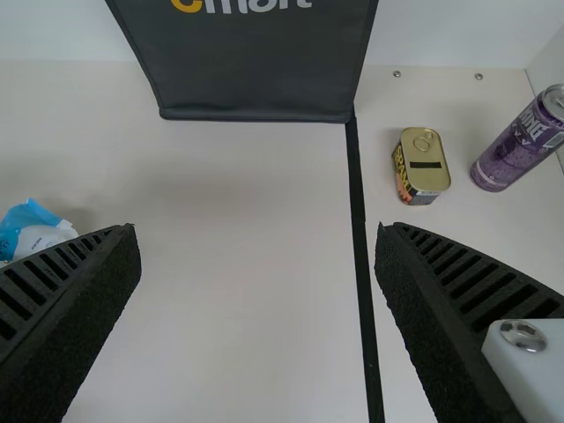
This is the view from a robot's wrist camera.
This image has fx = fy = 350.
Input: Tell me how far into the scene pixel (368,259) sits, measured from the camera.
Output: ~448 mm
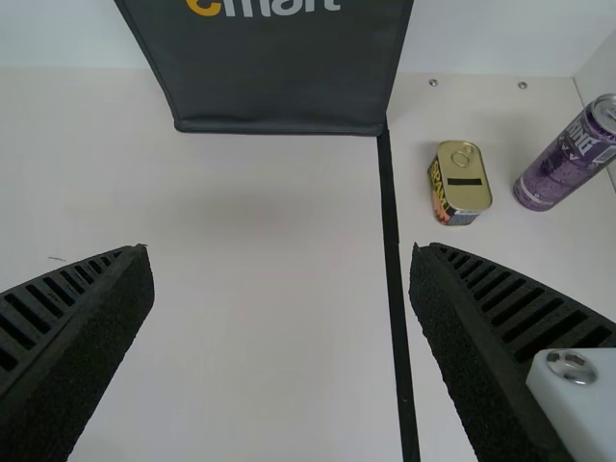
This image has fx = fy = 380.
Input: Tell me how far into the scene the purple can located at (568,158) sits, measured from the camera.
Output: ~410 mm
